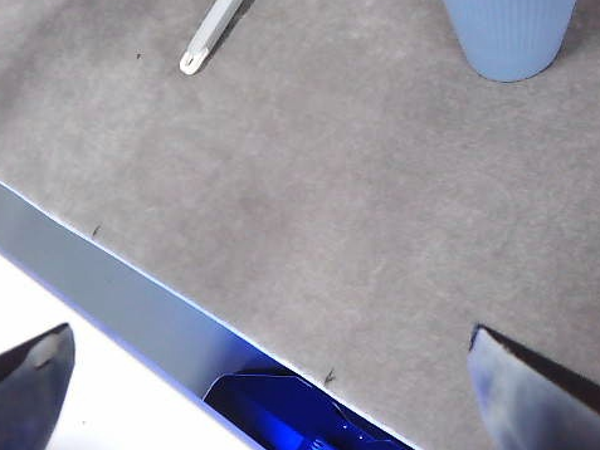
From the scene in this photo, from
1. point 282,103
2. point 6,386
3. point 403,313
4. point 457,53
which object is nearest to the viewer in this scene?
point 6,386

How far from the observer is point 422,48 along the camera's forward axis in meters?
0.389

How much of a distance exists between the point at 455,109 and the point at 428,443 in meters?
0.201

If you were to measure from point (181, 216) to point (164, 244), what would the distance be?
0.94 inches

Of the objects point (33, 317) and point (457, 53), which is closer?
point (457, 53)

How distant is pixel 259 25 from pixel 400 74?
0.418ft

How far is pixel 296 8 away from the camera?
0.438 metres

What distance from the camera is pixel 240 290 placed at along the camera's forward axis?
0.376m

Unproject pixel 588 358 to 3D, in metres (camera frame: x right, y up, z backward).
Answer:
(0.146, -0.068, -0.296)

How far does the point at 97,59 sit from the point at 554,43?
1.202ft

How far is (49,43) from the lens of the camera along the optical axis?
0.528m

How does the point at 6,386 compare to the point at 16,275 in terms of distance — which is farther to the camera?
the point at 16,275

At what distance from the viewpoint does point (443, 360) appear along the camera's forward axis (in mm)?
319

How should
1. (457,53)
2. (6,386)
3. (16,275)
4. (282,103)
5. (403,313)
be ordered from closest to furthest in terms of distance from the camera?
(6,386) < (403,313) < (457,53) < (282,103) < (16,275)

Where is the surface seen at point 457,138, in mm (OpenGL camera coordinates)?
(98, 54, -359)

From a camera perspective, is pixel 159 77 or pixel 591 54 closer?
pixel 591 54

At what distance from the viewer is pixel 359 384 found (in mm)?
330

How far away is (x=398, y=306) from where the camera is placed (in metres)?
0.337

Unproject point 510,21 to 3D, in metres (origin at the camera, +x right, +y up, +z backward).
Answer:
(0.105, 0.102, -0.292)

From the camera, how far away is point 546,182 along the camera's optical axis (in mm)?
332

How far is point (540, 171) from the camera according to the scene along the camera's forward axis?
0.335 meters

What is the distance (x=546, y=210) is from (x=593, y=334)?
0.235 ft

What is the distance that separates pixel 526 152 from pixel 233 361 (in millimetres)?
948
